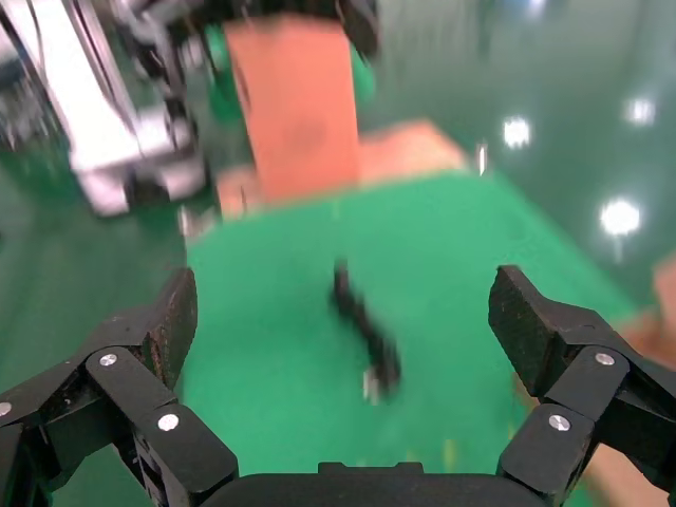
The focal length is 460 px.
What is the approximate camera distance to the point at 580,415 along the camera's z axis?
0.271 feet

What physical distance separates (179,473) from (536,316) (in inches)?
3.67

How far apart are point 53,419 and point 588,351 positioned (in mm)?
112

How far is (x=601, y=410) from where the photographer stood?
8.5 cm

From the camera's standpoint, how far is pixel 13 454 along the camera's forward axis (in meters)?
0.072

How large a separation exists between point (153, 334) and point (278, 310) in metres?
0.440

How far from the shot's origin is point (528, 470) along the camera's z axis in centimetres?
7.1

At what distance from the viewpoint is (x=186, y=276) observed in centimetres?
13.8

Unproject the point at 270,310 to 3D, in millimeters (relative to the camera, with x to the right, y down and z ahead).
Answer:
(-81, 67, 546)

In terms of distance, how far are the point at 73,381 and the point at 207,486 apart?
46 millimetres

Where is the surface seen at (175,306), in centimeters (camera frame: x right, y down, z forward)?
(-4.5, 1.5, 12.5)

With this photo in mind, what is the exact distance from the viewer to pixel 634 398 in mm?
99

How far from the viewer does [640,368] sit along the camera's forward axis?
0.101 meters

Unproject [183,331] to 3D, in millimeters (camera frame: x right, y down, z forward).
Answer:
(-45, 22, 130)

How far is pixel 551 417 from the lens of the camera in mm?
82

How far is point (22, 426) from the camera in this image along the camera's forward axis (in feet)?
0.262
